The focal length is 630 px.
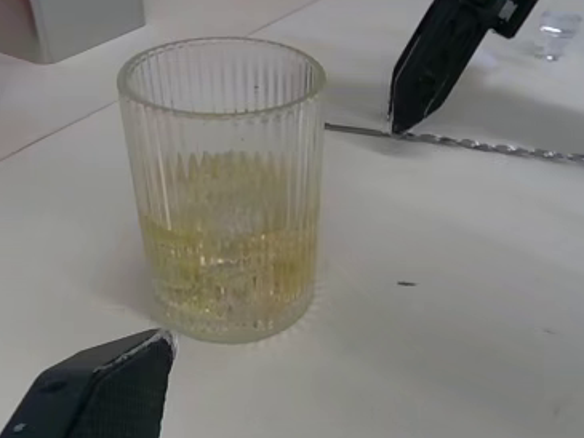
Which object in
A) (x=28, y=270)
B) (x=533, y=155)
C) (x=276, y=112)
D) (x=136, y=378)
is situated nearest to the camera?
(x=136, y=378)

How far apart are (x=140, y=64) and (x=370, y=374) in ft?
0.45

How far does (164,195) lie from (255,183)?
29 mm

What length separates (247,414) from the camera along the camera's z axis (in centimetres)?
21.8

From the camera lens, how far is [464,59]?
0.34m

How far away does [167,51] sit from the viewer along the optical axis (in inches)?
9.50

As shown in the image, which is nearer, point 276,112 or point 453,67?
point 276,112

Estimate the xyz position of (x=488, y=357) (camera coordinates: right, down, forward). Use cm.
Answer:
(7.6, 5.3, 23.8)

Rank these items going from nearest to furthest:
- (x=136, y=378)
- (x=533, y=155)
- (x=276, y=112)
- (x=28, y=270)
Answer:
1. (x=136, y=378)
2. (x=276, y=112)
3. (x=28, y=270)
4. (x=533, y=155)

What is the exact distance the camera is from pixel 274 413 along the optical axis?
21.8 centimetres

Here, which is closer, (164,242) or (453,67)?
(164,242)

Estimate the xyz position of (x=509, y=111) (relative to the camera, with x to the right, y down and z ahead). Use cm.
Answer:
(14.3, -7.1, 41.8)

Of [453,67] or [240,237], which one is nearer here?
[240,237]

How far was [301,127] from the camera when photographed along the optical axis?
210 mm

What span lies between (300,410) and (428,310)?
74 mm

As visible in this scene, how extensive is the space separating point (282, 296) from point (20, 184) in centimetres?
17.8

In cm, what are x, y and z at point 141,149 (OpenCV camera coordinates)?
(-4.7, -2.1, 20.6)

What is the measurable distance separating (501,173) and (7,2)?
1.106ft

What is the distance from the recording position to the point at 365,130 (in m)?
0.39

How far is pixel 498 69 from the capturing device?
0.48m

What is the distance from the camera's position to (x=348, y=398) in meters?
0.22

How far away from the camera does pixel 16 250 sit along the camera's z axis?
0.29m

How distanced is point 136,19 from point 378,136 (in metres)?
0.24
